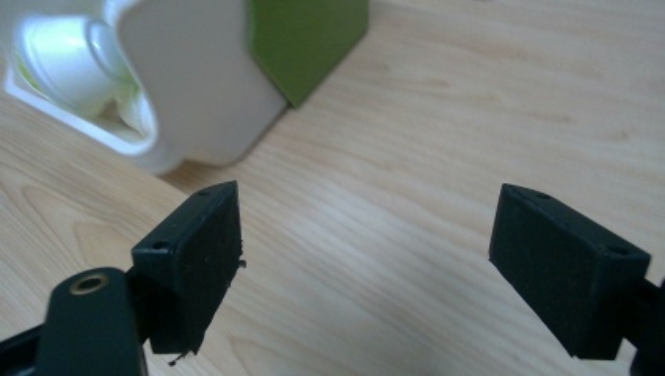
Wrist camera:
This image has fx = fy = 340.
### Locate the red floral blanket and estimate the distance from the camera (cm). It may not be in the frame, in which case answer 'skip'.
skip

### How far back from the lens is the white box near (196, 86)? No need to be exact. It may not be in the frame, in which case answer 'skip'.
About 17 cm

